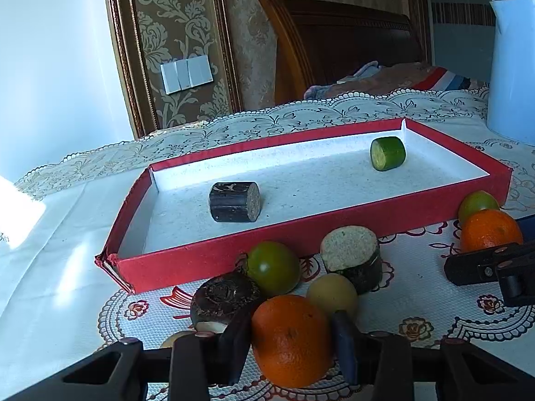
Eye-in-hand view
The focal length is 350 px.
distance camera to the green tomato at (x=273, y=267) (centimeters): 19.4
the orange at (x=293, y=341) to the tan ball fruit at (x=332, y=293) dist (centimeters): 5.2
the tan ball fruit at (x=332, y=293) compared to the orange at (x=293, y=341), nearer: orange
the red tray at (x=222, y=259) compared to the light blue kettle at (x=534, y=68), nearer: red tray
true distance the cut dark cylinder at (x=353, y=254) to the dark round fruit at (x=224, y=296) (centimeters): 7.4
